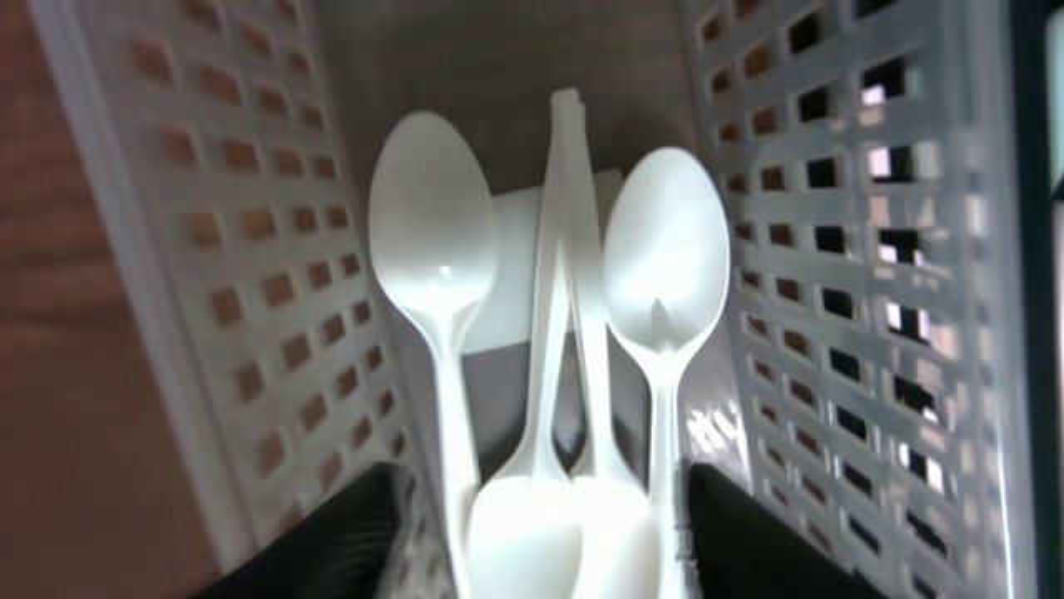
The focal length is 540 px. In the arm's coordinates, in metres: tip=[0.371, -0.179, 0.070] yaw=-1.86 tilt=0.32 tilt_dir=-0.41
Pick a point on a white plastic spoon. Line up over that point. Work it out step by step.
White plastic spoon: at (667, 260)
Going straight down, the gripper lands at: (523, 377)
Gap right in the picture ≈ 0.038 m
Gap up in the picture ≈ 0.038 m
Picture right, in the arm's axes = (cos(yaw), sin(yaw)) = (cos(-1.86), sin(-1.86)) = (-0.285, -0.958)
Picture up, in the arm's axes = (-sin(yaw), cos(yaw)) = (0.958, -0.285)
Move = gap right × picture right + gap up × picture up = 0.038 × (-0.285, -0.958) + 0.038 × (0.958, -0.285) = (0.026, -0.047) m
Target = tip + move = (0.371, -0.179) + (0.026, -0.047) = (0.397, -0.226) m
Distance to move = √(0.026² + (-0.047)²) = 0.054 m
Already lined up (within 0.02 m)? 0.054 ≥ 0.02, so no
